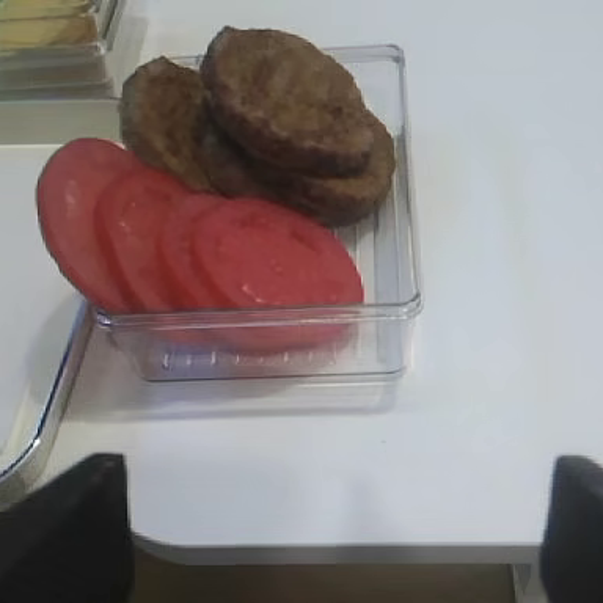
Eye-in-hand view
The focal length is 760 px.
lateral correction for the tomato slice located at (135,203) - 8.5 centimeters to the left.
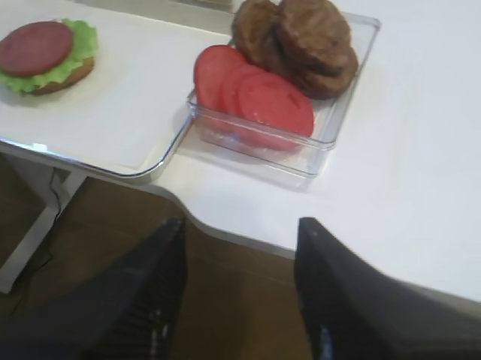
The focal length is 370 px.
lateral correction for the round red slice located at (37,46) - 21.5 centimeters to the left.
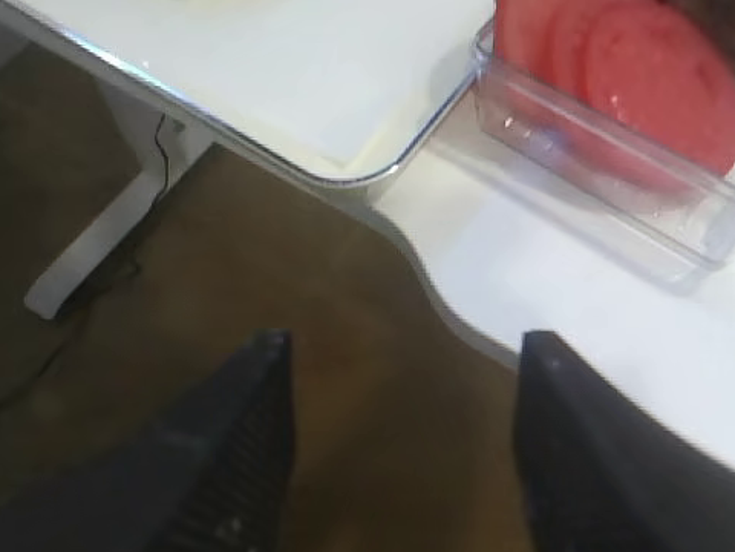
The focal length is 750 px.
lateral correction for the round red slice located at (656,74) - 10.0 centimeters to the right.
